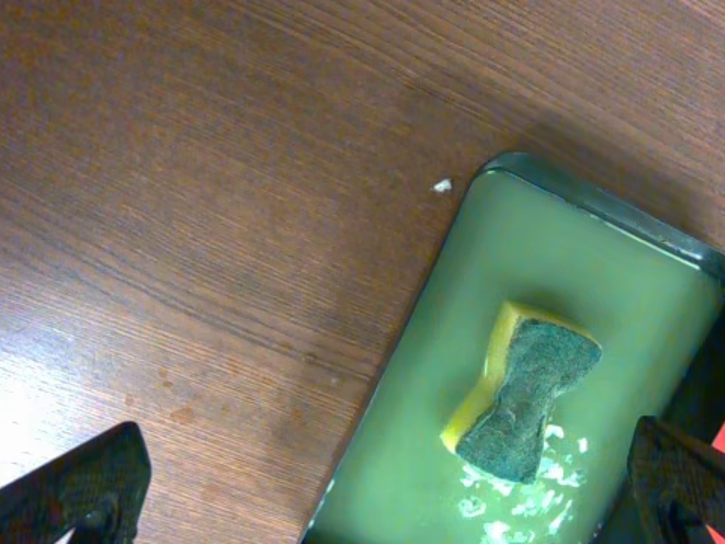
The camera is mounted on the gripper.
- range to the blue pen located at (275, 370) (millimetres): can't see any blue pen
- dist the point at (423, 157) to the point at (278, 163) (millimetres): 78
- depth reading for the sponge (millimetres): 263
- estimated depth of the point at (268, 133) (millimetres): 263
